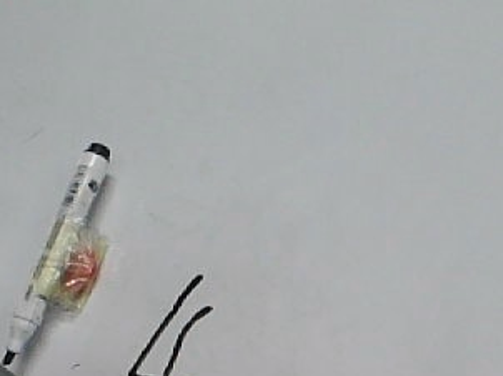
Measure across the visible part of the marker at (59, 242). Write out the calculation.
Physical span ≈ 13.0 cm
Edge pixels: (7, 364), (102, 144)
Span in the image = √((102 - 7)² + (364 - 144)²) = 240 px
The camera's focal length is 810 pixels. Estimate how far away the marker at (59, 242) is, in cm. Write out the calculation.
Distance from the camera = focal length × physical span / span in the image = 810 × 13.0 / 240 = 43.9 cm
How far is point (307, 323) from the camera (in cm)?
35.9
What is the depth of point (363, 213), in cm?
36.5
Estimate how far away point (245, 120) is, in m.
0.428
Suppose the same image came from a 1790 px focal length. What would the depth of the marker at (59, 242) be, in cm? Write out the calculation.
Distance from the camera = focal length × physical span / span in the image = 1790 × 13.0 / 240 = 97.0 cm
